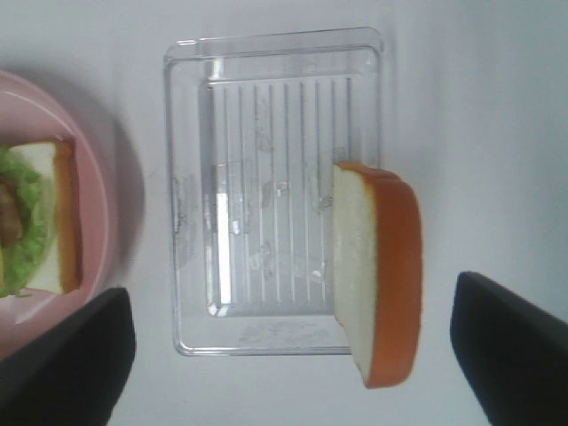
In this image, the depth of point (185,229) is roughly 0.328 m.
The estimated distance from point (62,335) to point (185,229) is 0.238 m.
Point (336,130) has a depth from the camera of 0.313 m.
